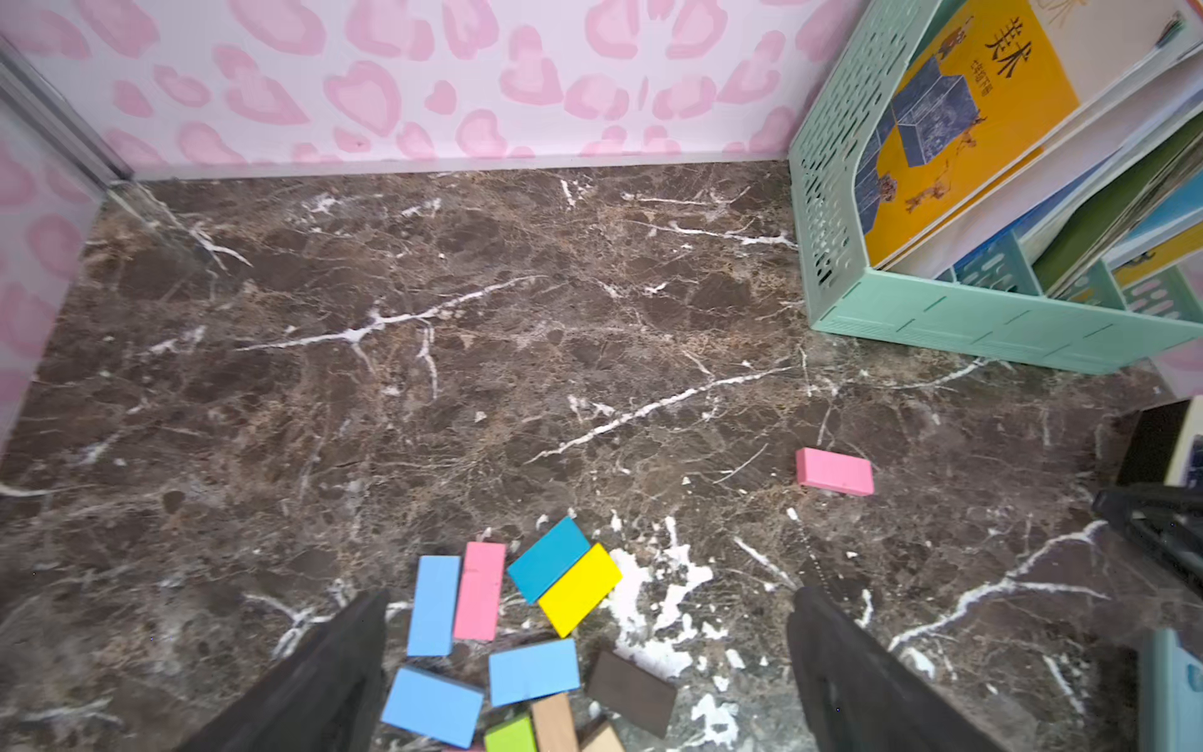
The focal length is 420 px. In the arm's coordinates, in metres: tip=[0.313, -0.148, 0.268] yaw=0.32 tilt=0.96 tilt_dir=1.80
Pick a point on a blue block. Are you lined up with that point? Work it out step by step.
Blue block: pixel (532, 672)
Going straight down, the gripper lands at: (546, 613)
Gap right in the picture: about -0.008 m
Gap up in the picture: about -0.034 m
Picture right, in the arm's axes = (cos(yaw), sin(yaw)) = (cos(0.32), sin(0.32)) = (0.949, 0.315)
Picture up, in the arm's axes = (-sin(yaw), cos(yaw)) = (-0.315, 0.949)
Move = gap right * picture right + gap up * picture up = -0.008 * (0.949, 0.315) + (-0.034) * (-0.315, 0.949) = (0.003, -0.035) m
Target = tip + move = (0.313, -0.148) + (0.003, -0.035) = (0.316, -0.183) m
Distance to move = sqrt(0.003^2 + (-0.035)^2) = 0.035 m
Lined up (within 0.02 m)? 0.035 >= 0.02, so no
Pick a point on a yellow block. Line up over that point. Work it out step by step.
Yellow block: pixel (574, 596)
Going straight down, the gripper lands at: (546, 613)
Gap right in the picture: about 0.020 m
Gap up in the picture: about 0.010 m
Picture right, in the arm's axes = (cos(yaw), sin(yaw)) = (cos(0.32), sin(0.32)) = (0.949, 0.315)
Picture up, in the arm's axes = (-sin(yaw), cos(yaw)) = (-0.315, 0.949)
Move = gap right * picture right + gap up * picture up = 0.020 * (0.949, 0.315) + 0.010 * (-0.315, 0.949) = (0.016, 0.016) m
Target = tip + move = (0.313, -0.148) + (0.016, 0.016) = (0.329, -0.132) m
Distance to move = sqrt(0.016^2 + 0.016^2) = 0.023 m
Lined up before moving (within 0.02 m)? 0.023 >= 0.02, so no
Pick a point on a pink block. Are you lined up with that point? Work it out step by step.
Pink block: pixel (829, 471)
Going straight down, the gripper lands at: (546, 613)
Gap right in the picture: about 0.244 m
Gap up in the picture: about 0.104 m
Picture right, in the arm's axes = (cos(yaw), sin(yaw)) = (cos(0.32), sin(0.32)) = (0.949, 0.315)
Picture up, in the arm's axes = (-sin(yaw), cos(yaw)) = (-0.315, 0.949)
Move = gap right * picture right + gap up * picture up = 0.244 * (0.949, 0.315) + 0.104 * (-0.315, 0.949) = (0.199, 0.176) m
Target = tip + move = (0.313, -0.148) + (0.199, 0.176) = (0.512, 0.028) m
Distance to move = sqrt(0.199^2 + 0.176^2) = 0.266 m
Lined up (within 0.02 m)? 0.266 >= 0.02, so no
